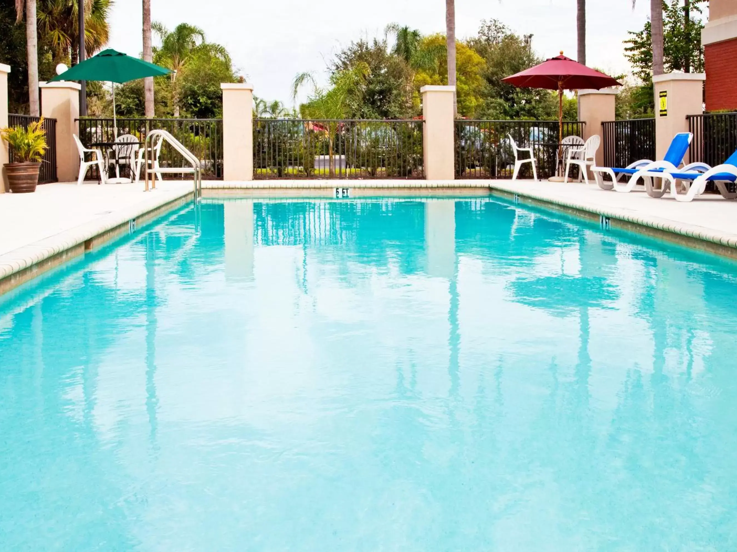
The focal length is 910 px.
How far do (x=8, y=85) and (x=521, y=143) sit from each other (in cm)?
1930

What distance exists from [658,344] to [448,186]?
1248 cm

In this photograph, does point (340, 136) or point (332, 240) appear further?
point (340, 136)

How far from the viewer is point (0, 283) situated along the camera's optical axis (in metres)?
6.24

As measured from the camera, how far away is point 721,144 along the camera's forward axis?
13979 mm

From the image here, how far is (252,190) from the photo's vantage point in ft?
55.1

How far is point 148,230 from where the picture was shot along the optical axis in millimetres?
10918

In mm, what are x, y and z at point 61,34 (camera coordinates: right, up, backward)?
(-10830, 8547, -32143)

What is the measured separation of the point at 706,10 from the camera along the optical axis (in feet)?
105

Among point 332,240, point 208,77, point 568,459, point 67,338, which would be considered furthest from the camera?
point 208,77

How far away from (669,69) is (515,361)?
2856 centimetres

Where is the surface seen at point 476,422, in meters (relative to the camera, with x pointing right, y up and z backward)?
(0.43, -0.59, -3.61)

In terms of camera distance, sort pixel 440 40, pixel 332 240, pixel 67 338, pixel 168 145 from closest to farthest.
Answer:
pixel 67 338 → pixel 332 240 → pixel 168 145 → pixel 440 40

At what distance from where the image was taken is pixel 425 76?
175 feet

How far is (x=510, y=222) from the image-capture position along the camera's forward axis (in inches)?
467

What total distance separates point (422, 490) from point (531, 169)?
1778cm

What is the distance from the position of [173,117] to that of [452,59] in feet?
25.5

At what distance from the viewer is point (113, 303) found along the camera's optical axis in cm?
623

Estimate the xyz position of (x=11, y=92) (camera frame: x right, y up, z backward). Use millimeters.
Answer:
(-12197, 6280, -31137)

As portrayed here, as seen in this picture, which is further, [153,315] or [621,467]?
[153,315]

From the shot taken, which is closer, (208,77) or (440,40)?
(208,77)

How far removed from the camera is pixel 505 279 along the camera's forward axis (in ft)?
23.6

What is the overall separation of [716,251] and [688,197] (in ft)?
14.1
